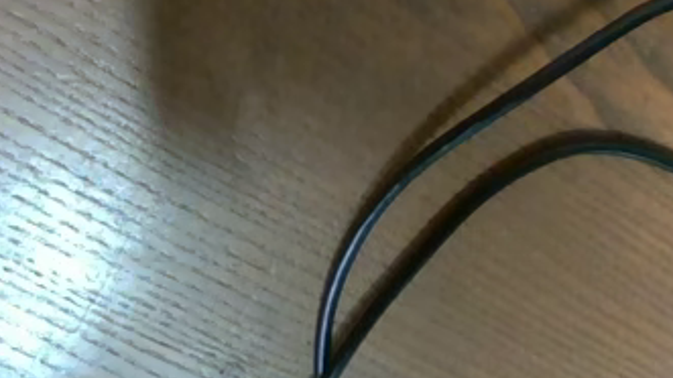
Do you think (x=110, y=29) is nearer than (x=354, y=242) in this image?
Yes

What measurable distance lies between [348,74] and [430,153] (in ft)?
0.101

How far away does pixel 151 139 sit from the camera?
167mm

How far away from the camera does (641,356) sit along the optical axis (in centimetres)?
20.8

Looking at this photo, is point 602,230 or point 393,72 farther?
point 602,230

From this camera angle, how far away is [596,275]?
7.78 inches

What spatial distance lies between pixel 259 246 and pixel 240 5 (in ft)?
0.207

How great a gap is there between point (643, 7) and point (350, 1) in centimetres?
7.9

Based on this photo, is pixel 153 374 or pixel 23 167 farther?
pixel 153 374

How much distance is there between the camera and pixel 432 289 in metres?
0.191

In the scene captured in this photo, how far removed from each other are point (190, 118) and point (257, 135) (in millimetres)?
17

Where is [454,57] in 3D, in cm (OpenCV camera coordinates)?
(3.1, -3.4, 17.3)

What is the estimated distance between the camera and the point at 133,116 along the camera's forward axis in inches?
6.50

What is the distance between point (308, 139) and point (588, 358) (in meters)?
0.113

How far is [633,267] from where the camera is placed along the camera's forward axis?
7.82 inches

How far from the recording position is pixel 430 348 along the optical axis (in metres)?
0.196

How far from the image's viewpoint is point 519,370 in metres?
0.203

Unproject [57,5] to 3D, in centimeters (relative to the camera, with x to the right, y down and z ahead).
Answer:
(-6.6, -4.3, 15.6)

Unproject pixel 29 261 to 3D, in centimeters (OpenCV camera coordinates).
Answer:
(-8.0, 1.9, 17.1)

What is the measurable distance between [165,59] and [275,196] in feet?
0.146

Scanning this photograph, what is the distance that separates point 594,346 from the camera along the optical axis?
0.205m
